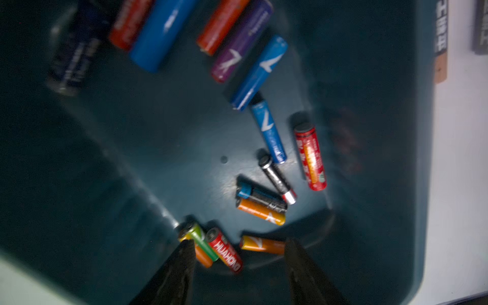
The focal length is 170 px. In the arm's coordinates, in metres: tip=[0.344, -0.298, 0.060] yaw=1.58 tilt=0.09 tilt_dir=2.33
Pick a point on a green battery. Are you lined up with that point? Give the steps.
Green battery: pixel (192, 229)
Going straight down, the gripper lands at: (238, 198)
Offset right in the image: about -0.039 m
Offset up in the image: about -0.029 m
Image right, in the arm's axes = (cos(yaw), sin(yaw)) = (cos(1.58), sin(1.58)) = (-0.009, 1.000)
Image up, in the arm's axes = (-sin(yaw), cos(yaw)) = (-1.000, -0.009)
Move = offset right * image right + offset up * image up = -0.039 * (-0.009, 1.000) + (-0.029) * (-1.000, -0.009) = (0.029, -0.039) m
New position = tip + move = (0.344, -0.298) + (0.029, -0.039) = (0.373, -0.337) m
Length of the move = sqrt(0.029^2 + (-0.039)^2) = 0.049 m
Lined up (within 0.02 m)? 0.049 >= 0.02, so no
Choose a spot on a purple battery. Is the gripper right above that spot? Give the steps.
Purple battery: pixel (255, 20)
Going straight down, the gripper lands at: (238, 198)
Offset right in the image: about 0.009 m
Offset up in the image: about 0.107 m
Image right, in the arm's axes = (cos(yaw), sin(yaw)) = (cos(1.58), sin(1.58)) = (-0.009, 1.000)
Image up, in the arm's axes = (-sin(yaw), cos(yaw)) = (-1.000, -0.009)
Move = offset right * image right + offset up * image up = 0.009 * (-0.009, 1.000) + 0.107 * (-1.000, -0.009) = (-0.107, 0.008) m
New position = tip + move = (0.344, -0.298) + (-0.107, 0.008) = (0.237, -0.290) m
Length of the move = sqrt((-0.107)^2 + 0.008^2) = 0.107 m
Lined up (within 0.02 m)? 0.107 >= 0.02, so no
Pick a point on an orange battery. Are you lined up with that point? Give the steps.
Orange battery: pixel (232, 12)
Going straight down, the gripper lands at: (238, 198)
Offset right in the image: about -0.003 m
Offset up in the image: about 0.110 m
Image right, in the arm's axes = (cos(yaw), sin(yaw)) = (cos(1.58), sin(1.58)) = (-0.009, 1.000)
Image up, in the arm's axes = (-sin(yaw), cos(yaw)) = (-1.000, -0.009)
Move = offset right * image right + offset up * image up = -0.003 * (-0.009, 1.000) + 0.110 * (-1.000, -0.009) = (-0.110, -0.004) m
New position = tip + move = (0.344, -0.298) + (-0.110, -0.004) = (0.234, -0.302) m
Length of the move = sqrt((-0.110)^2 + (-0.004)^2) = 0.110 m
Lined up (within 0.02 m)? 0.110 >= 0.02, so no
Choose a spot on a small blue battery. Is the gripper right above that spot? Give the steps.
Small blue battery: pixel (277, 47)
Going straight down, the gripper lands at: (238, 198)
Offset right in the image: about 0.021 m
Offset up in the image: about 0.096 m
Image right, in the arm's axes = (cos(yaw), sin(yaw)) = (cos(1.58), sin(1.58)) = (-0.009, 1.000)
Image up, in the arm's axes = (-sin(yaw), cos(yaw)) = (-1.000, -0.009)
Move = offset right * image right + offset up * image up = 0.021 * (-0.009, 1.000) + 0.096 * (-1.000, -0.009) = (-0.096, 0.020) m
New position = tip + move = (0.344, -0.298) + (-0.096, 0.020) = (0.248, -0.278) m
Length of the move = sqrt((-0.096)^2 + 0.020^2) = 0.098 m
Lined up (within 0.02 m)? 0.098 >= 0.02, so no
